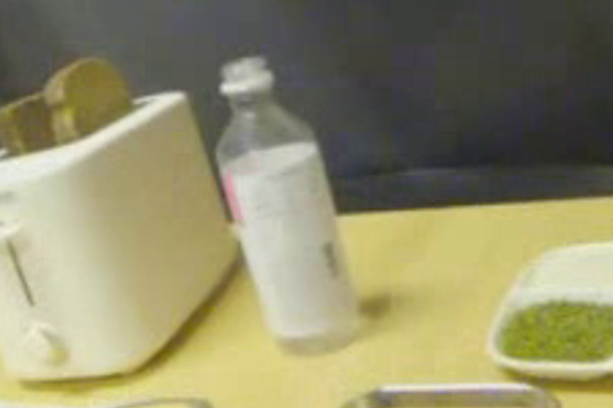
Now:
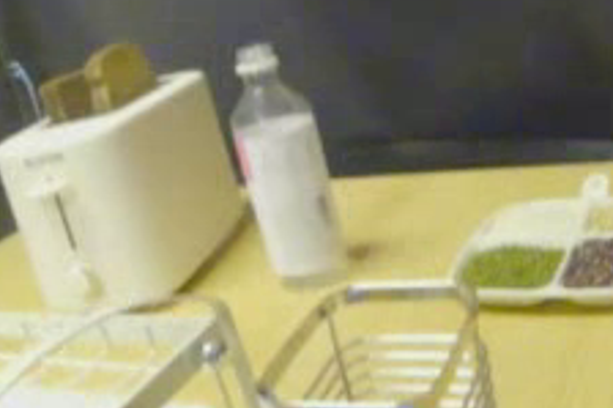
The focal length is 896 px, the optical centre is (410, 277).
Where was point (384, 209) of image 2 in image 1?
[400, 252]
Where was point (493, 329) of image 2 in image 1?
out of view
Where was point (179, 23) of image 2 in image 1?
[160, 35]
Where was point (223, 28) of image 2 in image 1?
[209, 41]
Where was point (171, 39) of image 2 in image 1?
[150, 54]
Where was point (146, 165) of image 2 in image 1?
[115, 205]
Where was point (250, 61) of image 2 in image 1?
[239, 79]
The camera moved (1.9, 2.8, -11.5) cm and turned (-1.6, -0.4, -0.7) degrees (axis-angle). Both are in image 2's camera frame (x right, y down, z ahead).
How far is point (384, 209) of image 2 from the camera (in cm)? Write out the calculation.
Match in image 1: (400, 252)
Lens distortion: too large to triangulate
Depth ≈ 76.9 cm
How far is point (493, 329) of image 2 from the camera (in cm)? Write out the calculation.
Match in image 1: out of view, so can't triangulate
Depth ≈ 54.8 cm
